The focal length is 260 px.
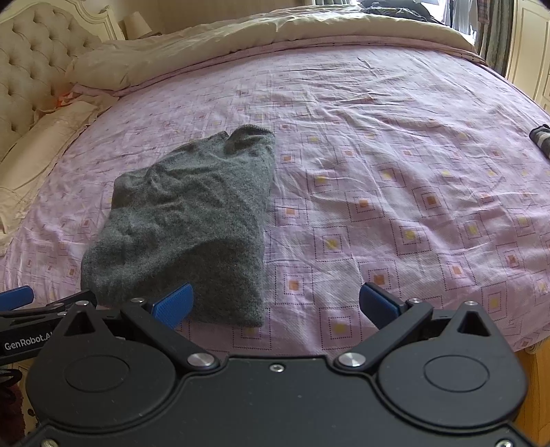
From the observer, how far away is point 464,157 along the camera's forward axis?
0.27 meters

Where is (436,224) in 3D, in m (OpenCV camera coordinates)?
(0.162, 0.000, 0.227)

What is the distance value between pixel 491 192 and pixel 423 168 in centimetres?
9.5

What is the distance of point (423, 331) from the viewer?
0.07 m

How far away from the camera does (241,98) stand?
1.545ft

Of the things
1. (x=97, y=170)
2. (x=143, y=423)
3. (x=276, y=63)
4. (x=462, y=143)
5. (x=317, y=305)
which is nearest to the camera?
(x=143, y=423)

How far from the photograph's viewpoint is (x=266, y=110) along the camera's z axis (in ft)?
1.37

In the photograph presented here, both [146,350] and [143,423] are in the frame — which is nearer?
[143,423]

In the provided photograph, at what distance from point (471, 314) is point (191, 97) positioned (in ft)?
2.12

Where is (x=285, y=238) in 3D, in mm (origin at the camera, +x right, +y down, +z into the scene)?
(8, 13, 255)

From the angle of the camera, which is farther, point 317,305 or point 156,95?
point 156,95

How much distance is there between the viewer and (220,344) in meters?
0.20

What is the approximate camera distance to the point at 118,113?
2.050ft

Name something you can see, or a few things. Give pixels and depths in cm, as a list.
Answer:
- sweater (186, 220): 23.1 cm

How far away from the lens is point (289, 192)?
0.29 m

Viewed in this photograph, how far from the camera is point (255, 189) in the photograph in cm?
24.3

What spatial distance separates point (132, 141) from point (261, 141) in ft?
1.06

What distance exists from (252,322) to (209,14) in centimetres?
256.4
